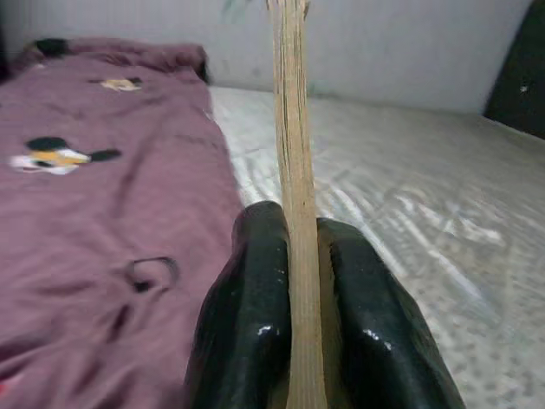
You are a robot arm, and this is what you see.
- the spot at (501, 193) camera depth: 72.7cm
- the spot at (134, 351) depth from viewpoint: 21.0cm
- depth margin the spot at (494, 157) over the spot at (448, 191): 30.1cm
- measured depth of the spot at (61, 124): 62.8cm
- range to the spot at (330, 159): 74.1cm
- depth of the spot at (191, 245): 34.7cm
